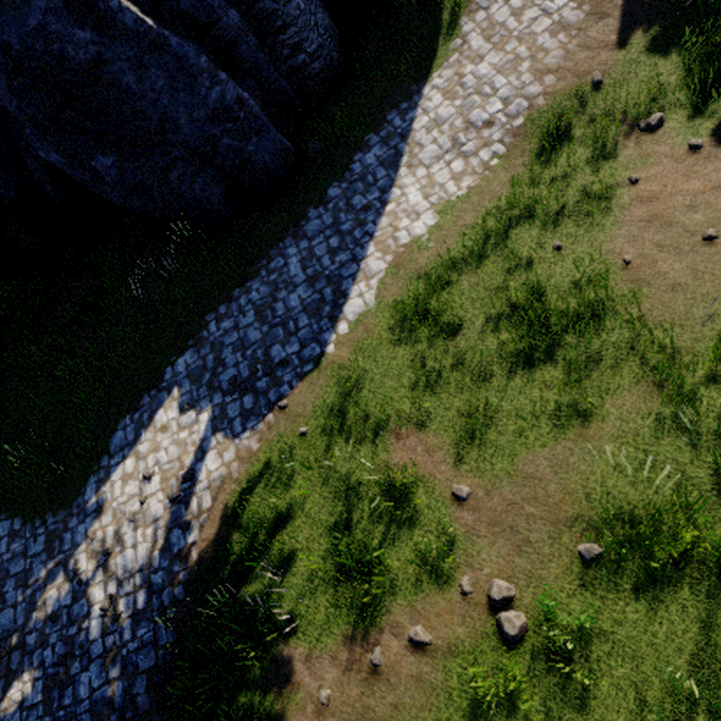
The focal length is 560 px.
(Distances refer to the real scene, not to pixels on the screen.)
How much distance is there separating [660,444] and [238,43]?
39.3 feet

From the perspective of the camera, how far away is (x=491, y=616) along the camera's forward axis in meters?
7.01

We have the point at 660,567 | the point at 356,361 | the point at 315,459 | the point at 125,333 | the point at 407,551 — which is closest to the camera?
the point at 660,567

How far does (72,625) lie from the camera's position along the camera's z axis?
350 inches

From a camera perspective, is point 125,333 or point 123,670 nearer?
point 123,670

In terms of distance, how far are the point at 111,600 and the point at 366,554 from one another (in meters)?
4.70

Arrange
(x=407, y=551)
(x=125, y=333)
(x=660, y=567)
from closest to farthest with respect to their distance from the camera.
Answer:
(x=660, y=567)
(x=407, y=551)
(x=125, y=333)

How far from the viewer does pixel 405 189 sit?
12095mm

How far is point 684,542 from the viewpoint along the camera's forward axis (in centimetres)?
665

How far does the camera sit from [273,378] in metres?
10.5

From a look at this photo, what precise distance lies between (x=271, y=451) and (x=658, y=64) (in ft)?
31.8

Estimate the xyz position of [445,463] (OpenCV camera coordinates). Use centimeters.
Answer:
(120, 154, 837)

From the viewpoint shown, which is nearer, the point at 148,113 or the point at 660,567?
the point at 660,567

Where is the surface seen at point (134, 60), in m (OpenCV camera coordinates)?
(-4.30, -5.59, 10.62)

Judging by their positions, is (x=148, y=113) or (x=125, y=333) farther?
(x=125, y=333)

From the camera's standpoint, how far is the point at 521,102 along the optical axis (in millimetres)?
11823

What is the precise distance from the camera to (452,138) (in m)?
12.2

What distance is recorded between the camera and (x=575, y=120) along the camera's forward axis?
37.0ft

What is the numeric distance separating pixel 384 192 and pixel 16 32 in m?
7.37

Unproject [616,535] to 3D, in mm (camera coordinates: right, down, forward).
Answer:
(3049, 2160, 7124)

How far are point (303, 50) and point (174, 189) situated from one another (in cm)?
502

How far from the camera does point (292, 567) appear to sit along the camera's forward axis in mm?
8206

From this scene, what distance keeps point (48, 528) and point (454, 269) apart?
925cm
